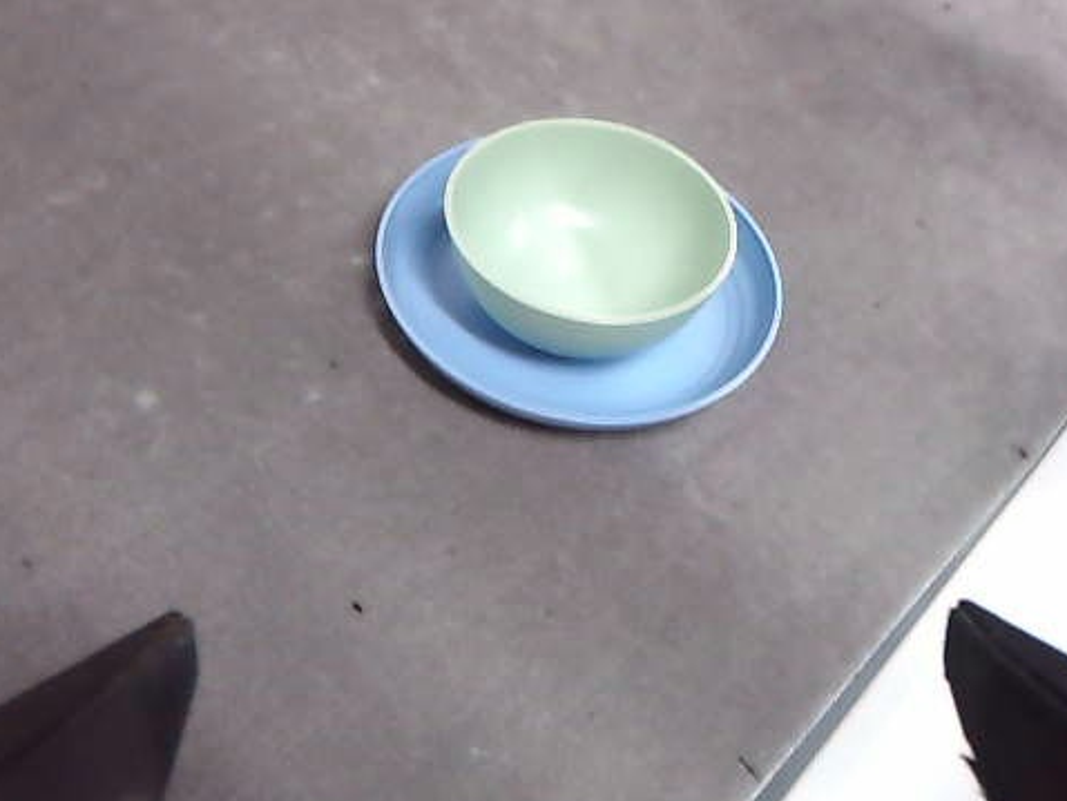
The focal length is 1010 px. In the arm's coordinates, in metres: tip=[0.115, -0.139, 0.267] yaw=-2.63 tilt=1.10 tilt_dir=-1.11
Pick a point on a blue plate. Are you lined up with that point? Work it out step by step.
Blue plate: pixel (670, 380)
Spot straight below the gripper: below the image
Offset right in the image: about 0.069 m
Offset up in the image: about 0.265 m
Image right, in the arm's axes = (cos(yaw), sin(yaw)) = (cos(-2.63), sin(-2.63)) = (-0.872, -0.490)
Image up, in the arm's axes = (-sin(yaw), cos(yaw)) = (0.490, -0.872)
Move = offset right * image right + offset up * image up = 0.069 * (-0.872, -0.490) + 0.265 * (0.490, -0.872) = (0.070, -0.265) m
Goal = tip + move = (0.115, -0.139) + (0.070, -0.265) = (0.185, -0.404) m
Length of the move = sqrt(0.070^2 + (-0.265)^2) = 0.274 m
Lined up (within 0.02 m)? 0.274 >= 0.02, so no
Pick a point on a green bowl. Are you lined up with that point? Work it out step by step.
Green bowl: pixel (594, 235)
Spot straight below the gripper: below the image
Offset right in the image: about 0.033 m
Offset up in the image: about 0.352 m
Image right, in the arm's axes = (cos(yaw), sin(yaw)) = (cos(-2.63), sin(-2.63)) = (-0.872, -0.490)
Image up, in the arm's axes = (-sin(yaw), cos(yaw)) = (0.490, -0.872)
Move = offset right * image right + offset up * image up = 0.033 * (-0.872, -0.490) + 0.352 * (0.490, -0.872) = (0.144, -0.323) m
Goal = tip + move = (0.115, -0.139) + (0.144, -0.323) = (0.259, -0.462) m
Length of the move = sqrt(0.144^2 + (-0.323)^2) = 0.354 m
Lined up (within 0.02 m)? 0.354 >= 0.02, so no
